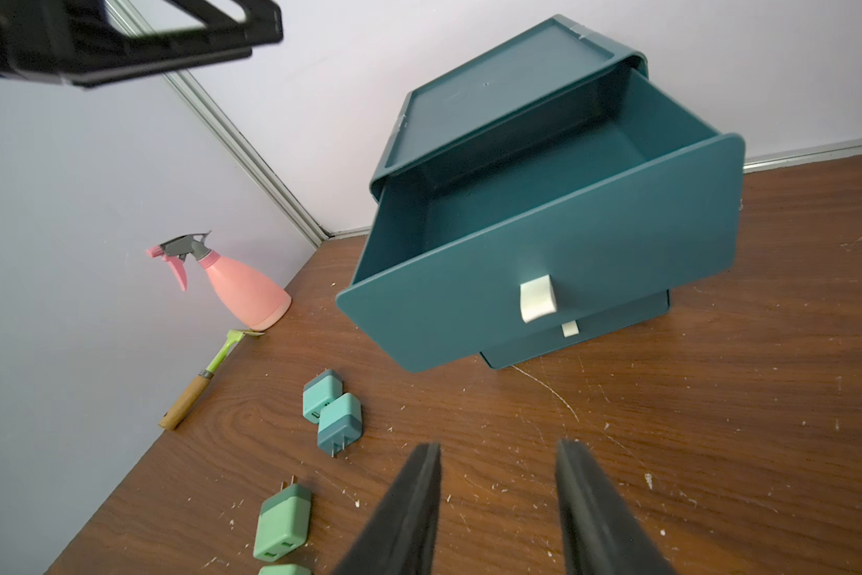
> To get the drawer near column 597, row 198 out of the picture by the longest sideways route, do I slide it right or left?
Left
> If the image is split into two equal columns numbered 0 and 1 from the left, which holds the clamped green plug near column 285, row 513, column 1 or column 0?
Column 0
> Suppose the clamped green plug near column 285, row 513 gets nudged to the left in the picture; would it end up more centred?
No
